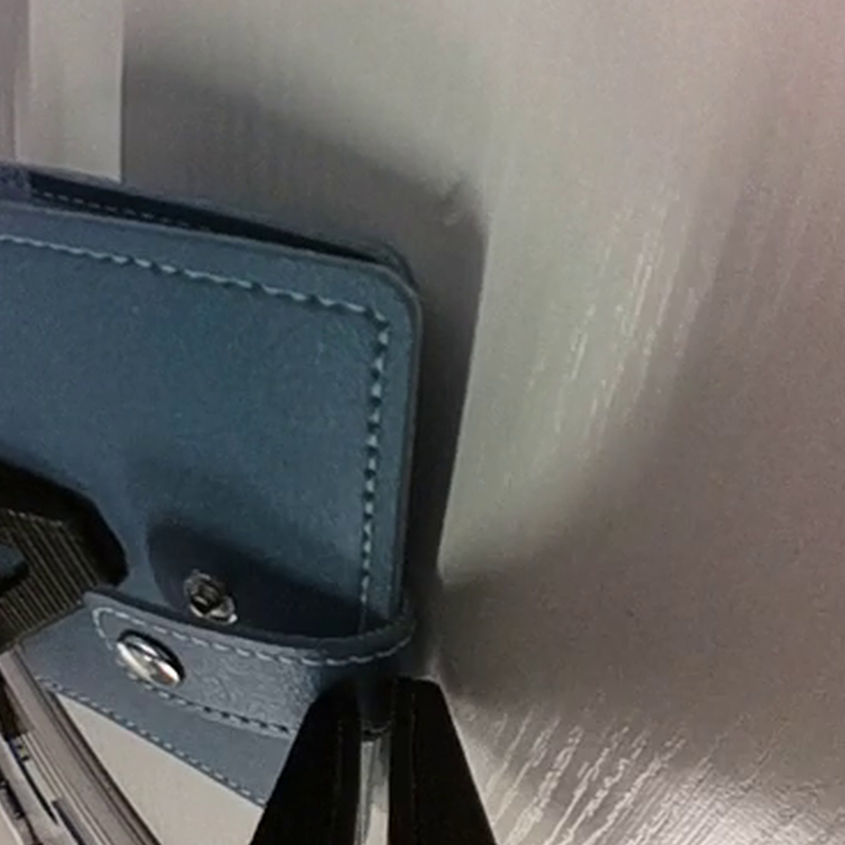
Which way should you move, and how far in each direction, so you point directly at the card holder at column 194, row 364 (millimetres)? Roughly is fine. The end effector points straight at the card holder after shifting 18 mm to the left and 45 mm up.
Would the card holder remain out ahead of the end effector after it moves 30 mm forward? no
